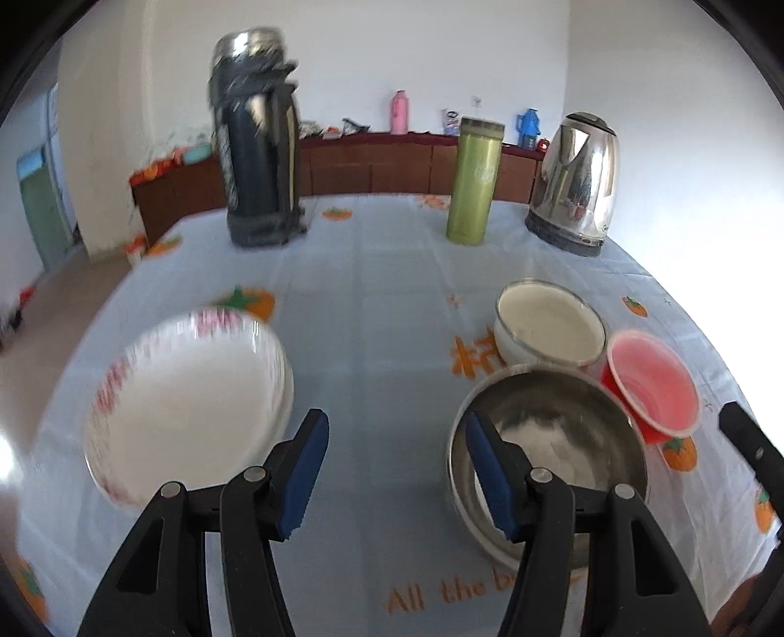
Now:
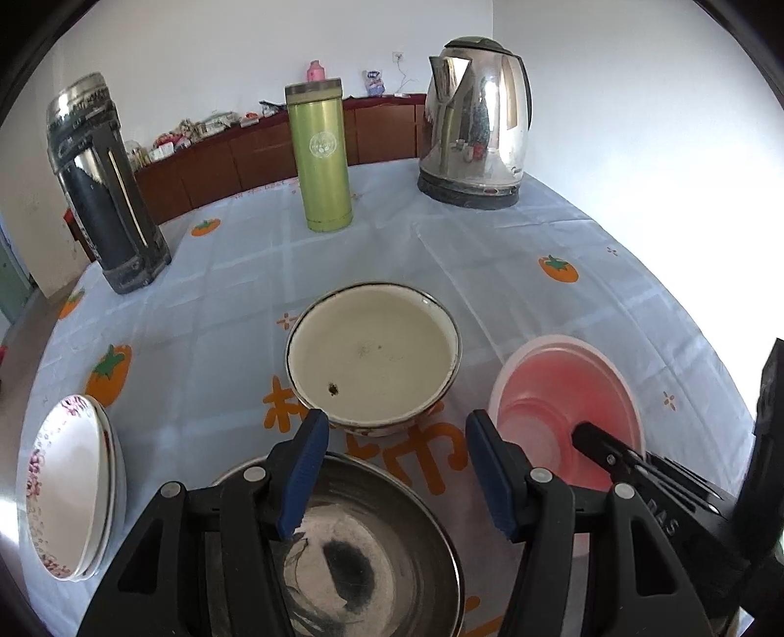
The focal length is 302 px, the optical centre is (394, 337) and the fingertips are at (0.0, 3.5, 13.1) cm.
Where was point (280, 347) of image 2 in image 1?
[455, 317]
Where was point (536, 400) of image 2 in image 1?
[634, 381]
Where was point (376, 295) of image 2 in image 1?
[544, 293]
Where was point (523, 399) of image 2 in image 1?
[625, 377]
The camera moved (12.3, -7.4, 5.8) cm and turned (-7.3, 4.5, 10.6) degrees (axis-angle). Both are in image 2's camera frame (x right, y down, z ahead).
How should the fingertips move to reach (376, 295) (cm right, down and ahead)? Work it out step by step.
Same point in image 1: (544, 293)
Lens distortion: too large to triangulate
Depth by eye ≈ 20.8 cm
Right of the camera = (x − centre x) × depth / focal length = (376 − 394) × 20.8 / 302 = -1.2 cm
Down from the camera = (y − centre y) × depth / focal length = (295 − 337) × 20.8 / 302 = -2.9 cm
From the fingertips = (right, down, depth) − fingertips = (-1.2, -2.9, 20.8) − (0.0, 3.5, 13.1) = (-1.2, -6.4, 7.7) cm
Between the fingers? no
